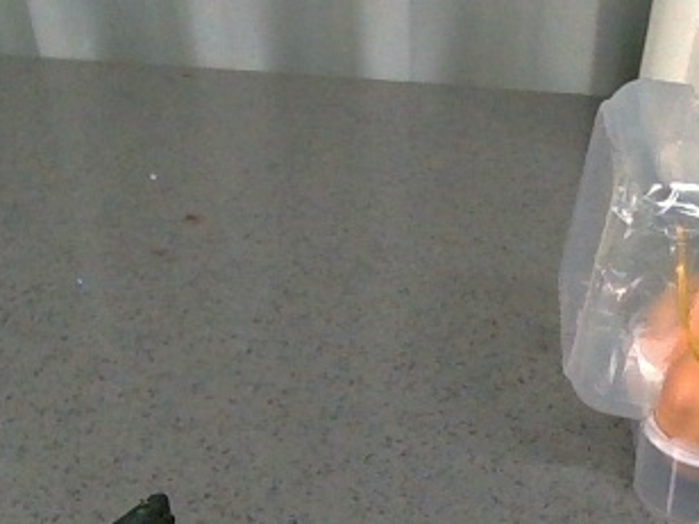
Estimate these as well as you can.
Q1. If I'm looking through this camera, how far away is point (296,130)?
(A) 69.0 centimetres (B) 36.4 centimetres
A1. A

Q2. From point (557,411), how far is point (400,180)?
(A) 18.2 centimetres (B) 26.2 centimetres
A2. B

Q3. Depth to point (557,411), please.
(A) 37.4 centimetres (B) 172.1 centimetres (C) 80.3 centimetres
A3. A

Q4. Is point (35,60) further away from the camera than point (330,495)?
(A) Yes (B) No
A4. A

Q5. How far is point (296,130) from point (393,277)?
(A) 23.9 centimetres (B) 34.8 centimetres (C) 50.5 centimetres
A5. A

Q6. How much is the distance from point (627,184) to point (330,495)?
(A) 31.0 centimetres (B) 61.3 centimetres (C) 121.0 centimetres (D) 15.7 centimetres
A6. D

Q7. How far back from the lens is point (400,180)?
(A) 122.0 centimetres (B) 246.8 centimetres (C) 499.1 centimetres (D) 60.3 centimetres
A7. D

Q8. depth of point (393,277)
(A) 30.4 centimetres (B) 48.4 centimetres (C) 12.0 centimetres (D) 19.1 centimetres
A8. B

